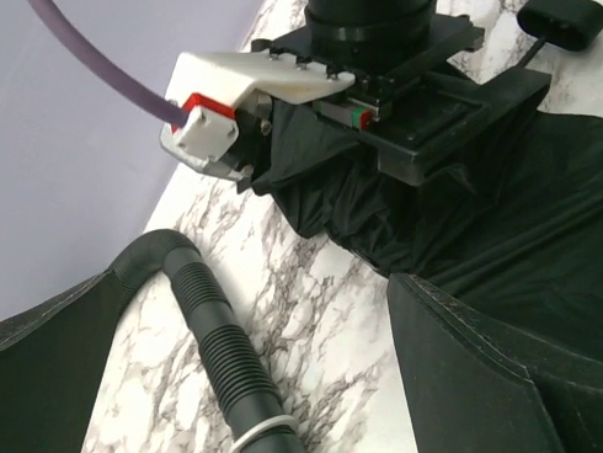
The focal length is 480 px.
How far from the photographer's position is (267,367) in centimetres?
42.3

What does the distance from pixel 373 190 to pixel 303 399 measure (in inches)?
7.28

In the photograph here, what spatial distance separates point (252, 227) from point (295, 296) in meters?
0.113

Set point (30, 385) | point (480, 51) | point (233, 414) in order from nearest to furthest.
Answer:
point (30, 385) < point (233, 414) < point (480, 51)

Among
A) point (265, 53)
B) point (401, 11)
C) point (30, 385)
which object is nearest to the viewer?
point (30, 385)

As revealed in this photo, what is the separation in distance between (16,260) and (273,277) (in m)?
0.348

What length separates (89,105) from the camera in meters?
0.603

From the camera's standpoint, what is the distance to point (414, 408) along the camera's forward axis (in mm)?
127

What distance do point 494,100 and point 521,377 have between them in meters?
0.177

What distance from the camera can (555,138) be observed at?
0.904 ft

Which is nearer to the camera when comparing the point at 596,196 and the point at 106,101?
the point at 596,196

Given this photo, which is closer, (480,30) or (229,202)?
(480,30)

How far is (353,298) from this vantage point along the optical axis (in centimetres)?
39.4

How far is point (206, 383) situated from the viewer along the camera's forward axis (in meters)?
0.465

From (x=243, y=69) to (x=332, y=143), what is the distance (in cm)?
15.5

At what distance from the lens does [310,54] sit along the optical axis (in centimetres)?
22.6

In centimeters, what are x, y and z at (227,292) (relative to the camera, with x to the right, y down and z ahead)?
(-7.8, 6.9, 50.1)

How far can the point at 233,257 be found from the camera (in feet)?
1.697

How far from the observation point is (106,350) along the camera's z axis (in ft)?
0.443

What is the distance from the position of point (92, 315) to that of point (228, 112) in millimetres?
95

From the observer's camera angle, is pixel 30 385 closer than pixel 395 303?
Yes

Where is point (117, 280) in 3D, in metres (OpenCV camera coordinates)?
(-0.231, 0.067, 0.591)

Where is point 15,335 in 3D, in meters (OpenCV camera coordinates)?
(-0.056, 0.021, 0.090)
